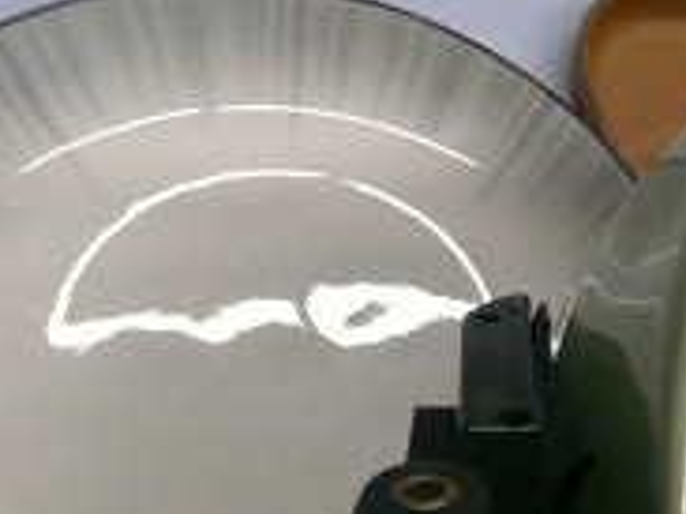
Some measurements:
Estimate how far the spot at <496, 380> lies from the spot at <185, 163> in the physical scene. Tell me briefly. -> About 12.1 cm, straight-line.
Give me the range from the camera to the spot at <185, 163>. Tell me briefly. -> Around 19.2 cm.
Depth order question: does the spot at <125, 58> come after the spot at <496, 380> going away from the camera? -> Yes.
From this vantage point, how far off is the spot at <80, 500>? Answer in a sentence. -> That's 16.2 cm.
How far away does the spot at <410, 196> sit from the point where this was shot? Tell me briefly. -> About 19.7 cm.
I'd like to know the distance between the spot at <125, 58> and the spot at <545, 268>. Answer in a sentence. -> The distance is about 10.4 cm.
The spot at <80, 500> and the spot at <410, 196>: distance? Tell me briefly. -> Roughly 9.7 cm in a straight line.
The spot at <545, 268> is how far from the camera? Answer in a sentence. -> It's roughly 19.2 cm from the lens.
